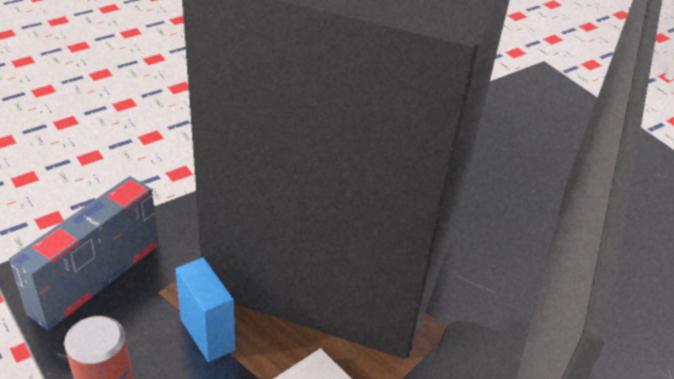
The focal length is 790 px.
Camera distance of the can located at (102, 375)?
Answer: 70.7 centimeters.
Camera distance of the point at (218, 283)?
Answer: 82.4 centimeters.
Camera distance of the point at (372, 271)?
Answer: 80.4 centimeters.
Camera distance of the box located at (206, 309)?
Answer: 79.7 centimeters.
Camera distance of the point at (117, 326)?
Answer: 71.8 centimeters.
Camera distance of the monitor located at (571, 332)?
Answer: 39.2 centimeters.
